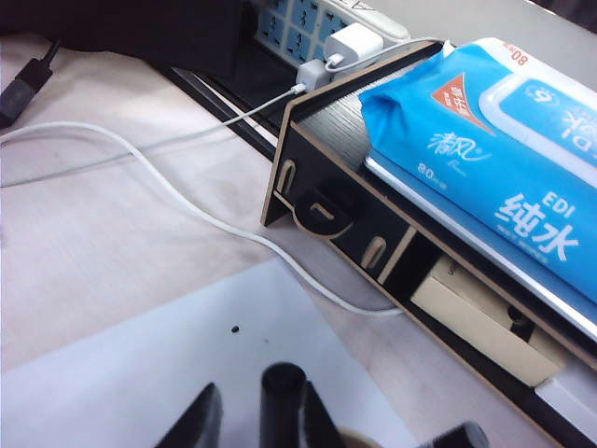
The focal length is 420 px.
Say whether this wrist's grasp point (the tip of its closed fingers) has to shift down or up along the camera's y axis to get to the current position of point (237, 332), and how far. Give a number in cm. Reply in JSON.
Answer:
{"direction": "down", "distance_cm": 3.7}

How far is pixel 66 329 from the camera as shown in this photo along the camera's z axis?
26.5 cm

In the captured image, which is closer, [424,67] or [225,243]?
[424,67]

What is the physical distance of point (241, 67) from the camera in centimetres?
48.8

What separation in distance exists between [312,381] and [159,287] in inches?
4.84

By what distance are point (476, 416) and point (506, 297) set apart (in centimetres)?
11.3

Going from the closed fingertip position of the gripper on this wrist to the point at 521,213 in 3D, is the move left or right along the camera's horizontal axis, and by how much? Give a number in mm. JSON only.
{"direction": "right", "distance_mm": 113}

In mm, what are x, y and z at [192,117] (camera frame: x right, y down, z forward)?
(-111, -105, 422)

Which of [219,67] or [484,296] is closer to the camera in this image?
[484,296]

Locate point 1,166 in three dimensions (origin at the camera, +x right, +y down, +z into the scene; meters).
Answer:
(-0.237, -0.044, 0.334)

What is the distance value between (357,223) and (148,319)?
151mm

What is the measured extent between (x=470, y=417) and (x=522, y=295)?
0.114 m

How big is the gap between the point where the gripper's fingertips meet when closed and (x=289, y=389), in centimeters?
4.1

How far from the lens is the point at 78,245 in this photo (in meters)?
0.305

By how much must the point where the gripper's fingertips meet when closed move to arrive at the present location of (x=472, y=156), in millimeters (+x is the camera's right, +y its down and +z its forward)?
(92, -70, 113)

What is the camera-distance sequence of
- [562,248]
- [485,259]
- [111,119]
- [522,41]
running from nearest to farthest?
[562,248] < [485,259] < [522,41] < [111,119]

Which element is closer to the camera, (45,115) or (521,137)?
(521,137)

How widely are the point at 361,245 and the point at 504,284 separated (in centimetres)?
8.9

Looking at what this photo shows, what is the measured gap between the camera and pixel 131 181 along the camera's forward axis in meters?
0.352

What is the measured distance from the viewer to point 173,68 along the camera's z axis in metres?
0.450

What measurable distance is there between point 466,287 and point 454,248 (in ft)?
0.132

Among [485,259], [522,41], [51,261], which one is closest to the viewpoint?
[485,259]

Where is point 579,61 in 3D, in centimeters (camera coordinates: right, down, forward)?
(22.3, -13.1, 34.3)

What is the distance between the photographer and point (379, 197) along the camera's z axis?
0.248 m

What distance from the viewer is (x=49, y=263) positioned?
291 mm

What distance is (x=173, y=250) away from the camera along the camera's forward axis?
1.045ft

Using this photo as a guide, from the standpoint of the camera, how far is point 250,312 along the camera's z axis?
30.0 cm
